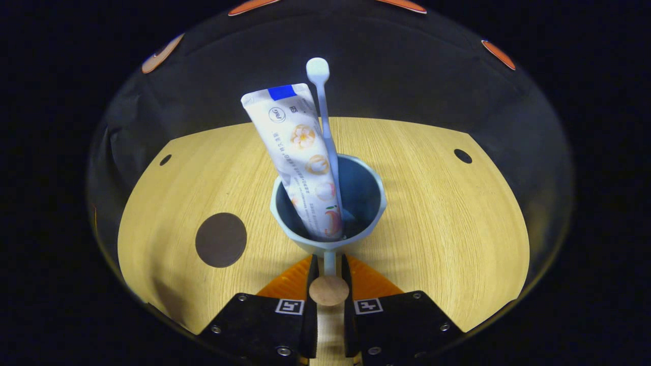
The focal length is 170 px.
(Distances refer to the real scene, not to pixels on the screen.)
The distance from point 416,108 to point 438,153 is 14.3 centimetres.
The picture puts point 368,71 at a depth of 23.8 centimetres.
Along the optical axis, point 366,109 is offset behind point 438,153 by 6.0 centimetres.
Judging by eye, point 234,261 is 15.9 centimetres from the camera.
Of point 416,108 and point 260,196, the camera is farther from point 416,108.
Straight-line distance, point 368,71 to point 391,235: 33.3 centimetres.
The distance of point 366,109 from point 260,196 is about 31.7 centimetres.
